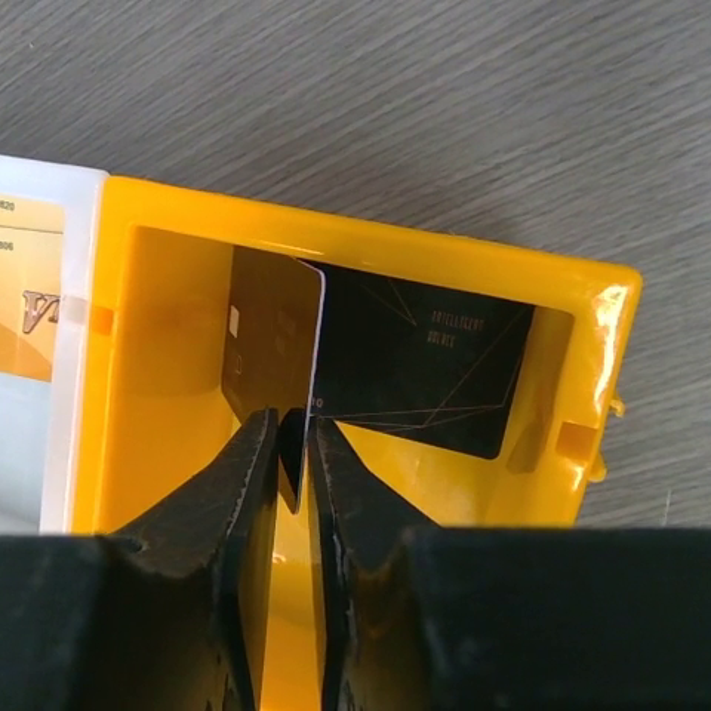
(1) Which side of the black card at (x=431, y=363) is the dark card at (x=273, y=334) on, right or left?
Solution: Left
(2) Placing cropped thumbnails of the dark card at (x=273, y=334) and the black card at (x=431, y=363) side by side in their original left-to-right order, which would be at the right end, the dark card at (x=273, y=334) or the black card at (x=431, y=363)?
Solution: The black card
